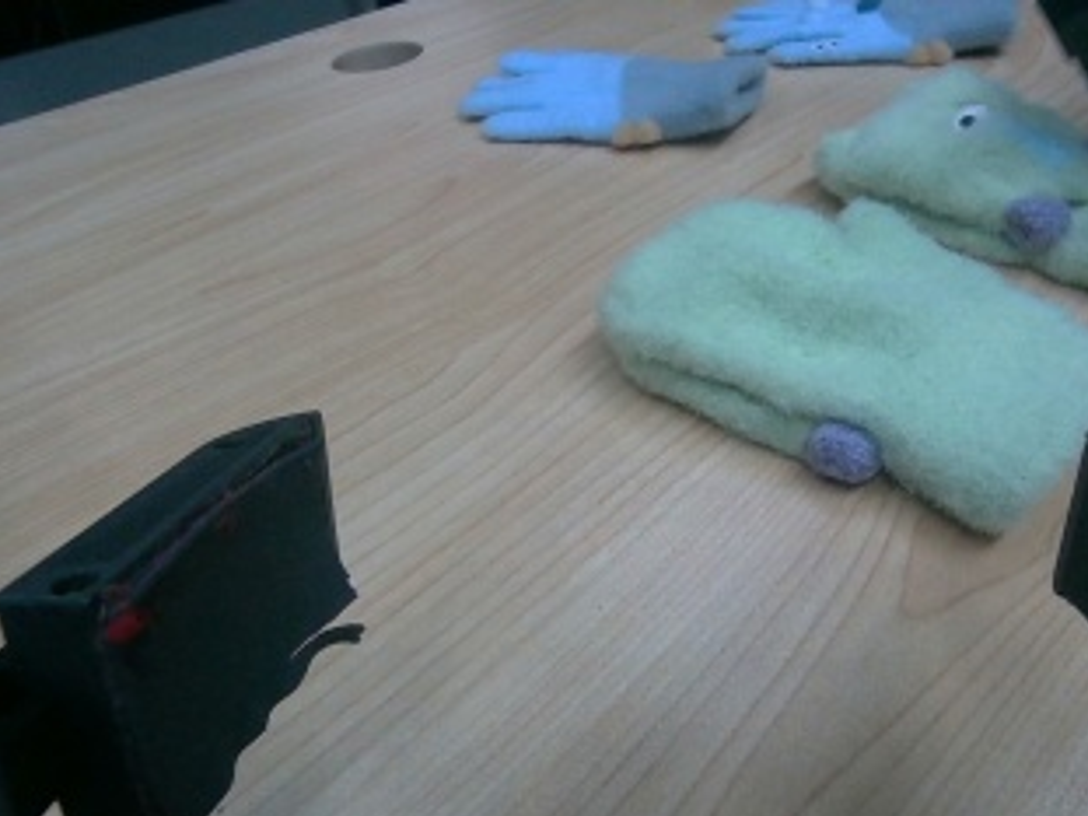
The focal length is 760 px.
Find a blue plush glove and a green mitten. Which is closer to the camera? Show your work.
Blue plush glove: pixel (592, 96), depth ~ 31.6 cm
Green mitten: pixel (823, 330), depth ~ 17.2 cm
Compare the depths: 17.2 < 31.6
Closer to the camera: green mitten
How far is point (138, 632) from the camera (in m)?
0.061
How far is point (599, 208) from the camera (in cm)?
26.3
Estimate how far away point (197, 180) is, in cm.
31.2
